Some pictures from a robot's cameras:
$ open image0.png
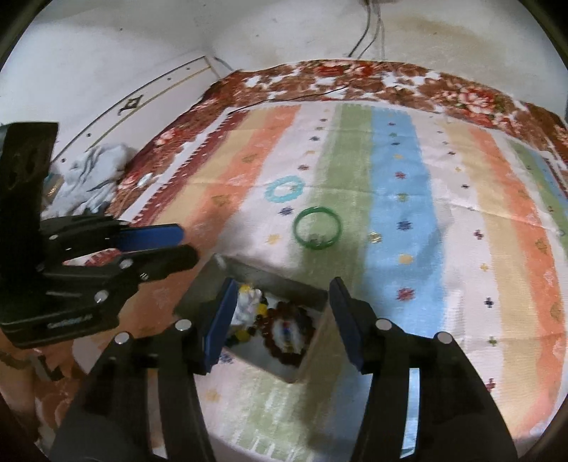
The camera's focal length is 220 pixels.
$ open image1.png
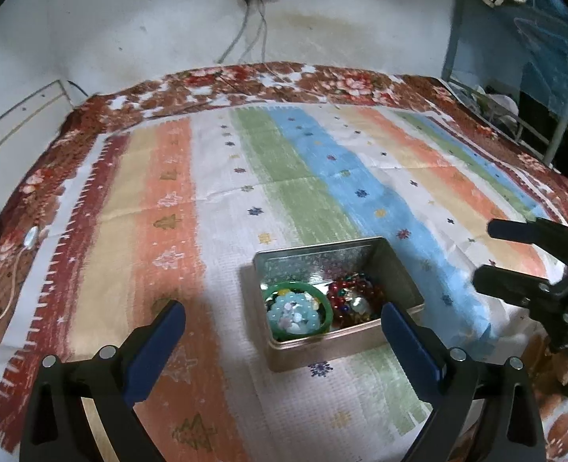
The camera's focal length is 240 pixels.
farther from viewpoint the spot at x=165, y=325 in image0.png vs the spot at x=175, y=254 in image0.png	the spot at x=165, y=325 in image0.png
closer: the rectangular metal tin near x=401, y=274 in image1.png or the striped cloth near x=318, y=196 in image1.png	the rectangular metal tin
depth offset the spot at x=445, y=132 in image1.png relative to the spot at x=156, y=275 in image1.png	50.7 cm
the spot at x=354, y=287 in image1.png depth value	27.1 cm
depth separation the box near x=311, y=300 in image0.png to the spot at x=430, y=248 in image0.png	3.4 cm
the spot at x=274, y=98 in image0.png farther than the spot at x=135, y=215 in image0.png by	29.8 cm
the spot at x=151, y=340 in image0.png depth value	6.6 cm
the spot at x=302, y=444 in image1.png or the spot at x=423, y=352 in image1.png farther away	the spot at x=302, y=444 in image1.png
